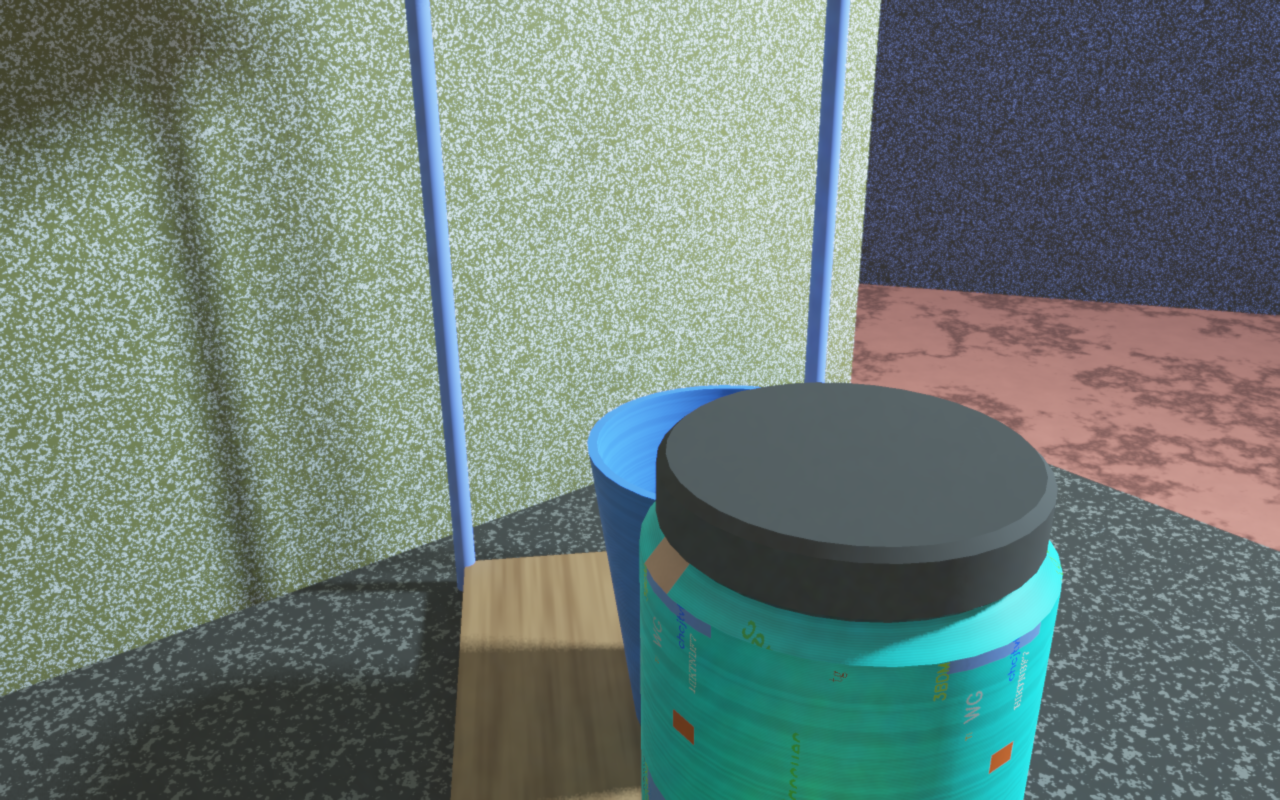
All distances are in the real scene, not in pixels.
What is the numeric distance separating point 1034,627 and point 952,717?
2.2 centimetres

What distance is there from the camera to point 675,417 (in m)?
0.35

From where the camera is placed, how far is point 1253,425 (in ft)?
6.96

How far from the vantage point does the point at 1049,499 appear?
184 mm

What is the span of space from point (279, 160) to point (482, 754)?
23.7cm

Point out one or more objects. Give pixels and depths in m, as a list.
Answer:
- jar (844, 599): 0.170 m

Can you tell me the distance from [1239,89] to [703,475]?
117.43 inches

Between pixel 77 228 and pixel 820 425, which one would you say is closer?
pixel 820 425

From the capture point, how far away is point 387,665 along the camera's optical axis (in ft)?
1.30

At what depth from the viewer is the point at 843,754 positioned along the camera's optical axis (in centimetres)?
17.8

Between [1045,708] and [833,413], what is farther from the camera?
[1045,708]

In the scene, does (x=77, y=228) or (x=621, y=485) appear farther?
(x=77, y=228)

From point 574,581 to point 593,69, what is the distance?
0.24m

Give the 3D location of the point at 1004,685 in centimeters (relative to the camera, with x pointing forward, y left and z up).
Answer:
(18.0, -6.5, -5.1)

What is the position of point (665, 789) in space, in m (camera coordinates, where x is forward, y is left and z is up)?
(0.210, -0.005, -0.080)

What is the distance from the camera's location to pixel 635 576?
11.89 inches

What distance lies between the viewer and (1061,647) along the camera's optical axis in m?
0.40

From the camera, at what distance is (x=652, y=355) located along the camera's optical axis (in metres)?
0.55
